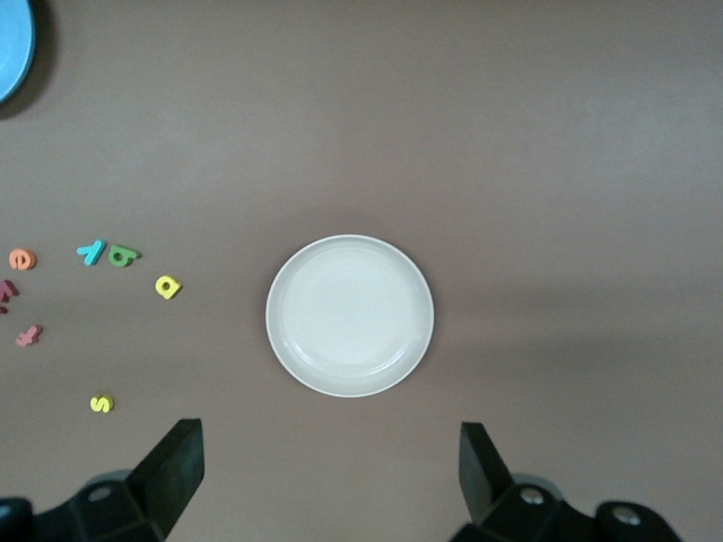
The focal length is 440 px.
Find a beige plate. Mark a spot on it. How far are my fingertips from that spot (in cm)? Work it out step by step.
Where the fingertips would meet: pixel (335, 431), depth ~ 16.4 cm
Beige plate: pixel (351, 315), depth ~ 53.7 cm
Ahead = object depth - fingertip depth = 53.7 - 16.4 = 37.3 cm
Right of the fingertips ~ -0.4 cm
Down from the fingertips ~ -0.7 cm
Straight-line distance = sqrt(ahead**2 + right**2 + down**2) = sqrt(37.3**2 + (-0.4)**2 + (-0.7)**2) = 37.3 cm
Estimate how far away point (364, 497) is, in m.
0.582
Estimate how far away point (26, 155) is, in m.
0.518
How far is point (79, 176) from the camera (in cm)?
52.1
